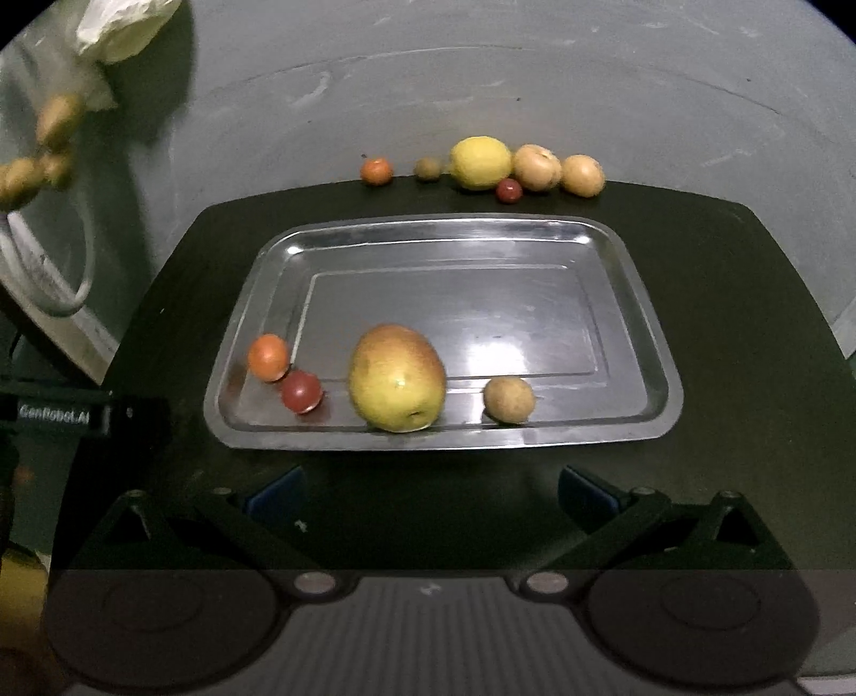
Q: To grasp the pale round fruit at (509, 400), what opening width is needed? Roughly is fine.
A: 3 centimeters.
Q: Which of these two is further from the camera: the pale round fruit at (509, 400), the small red fruit at (509, 191)?
A: The small red fruit.
Q: Determine the distance from the small red fruit at (509, 191) to the pale round fruit at (509, 400). Roughly is fine.
A: 22 centimeters.
Q: What is the depth value of the lemon at (480, 163)? Roughly is fine.
A: 32 centimeters.
